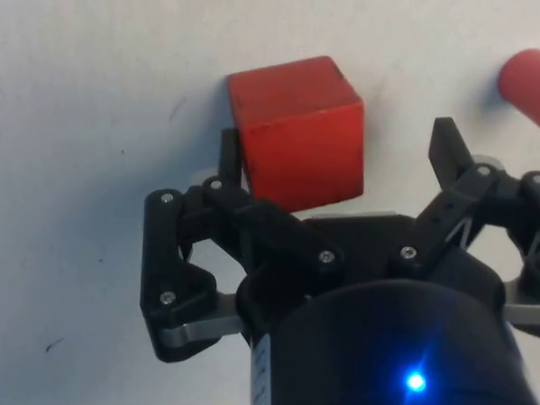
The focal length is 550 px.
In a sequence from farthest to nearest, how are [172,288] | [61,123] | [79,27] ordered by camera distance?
[61,123] > [79,27] > [172,288]

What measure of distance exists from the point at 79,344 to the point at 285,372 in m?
0.261

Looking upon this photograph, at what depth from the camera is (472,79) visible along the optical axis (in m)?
0.279

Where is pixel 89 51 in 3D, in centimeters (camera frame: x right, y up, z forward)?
(-7.6, 6.4, 23.5)

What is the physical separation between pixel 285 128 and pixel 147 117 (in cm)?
7.5

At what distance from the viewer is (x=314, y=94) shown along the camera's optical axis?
228 mm

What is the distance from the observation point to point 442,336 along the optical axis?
0.360 feet

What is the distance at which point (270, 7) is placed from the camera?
0.238 metres

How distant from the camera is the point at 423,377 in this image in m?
0.102

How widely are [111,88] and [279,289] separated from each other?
14.8cm

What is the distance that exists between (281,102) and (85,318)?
0.188 m

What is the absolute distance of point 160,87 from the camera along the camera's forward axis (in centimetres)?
25.0

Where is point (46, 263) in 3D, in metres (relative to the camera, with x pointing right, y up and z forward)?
(-0.121, -0.033, 0.298)

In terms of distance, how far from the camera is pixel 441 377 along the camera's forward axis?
102 millimetres

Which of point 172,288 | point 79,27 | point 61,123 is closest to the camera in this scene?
point 172,288

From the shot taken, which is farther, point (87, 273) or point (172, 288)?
point (87, 273)

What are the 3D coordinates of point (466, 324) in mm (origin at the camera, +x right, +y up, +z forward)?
(41, -25, 114)

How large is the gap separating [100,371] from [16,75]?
0.204m

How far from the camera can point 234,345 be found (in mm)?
366

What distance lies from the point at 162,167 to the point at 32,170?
0.199 feet

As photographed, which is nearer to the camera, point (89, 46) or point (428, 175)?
point (89, 46)

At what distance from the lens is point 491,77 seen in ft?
0.919

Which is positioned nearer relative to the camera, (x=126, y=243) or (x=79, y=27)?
(x=79, y=27)
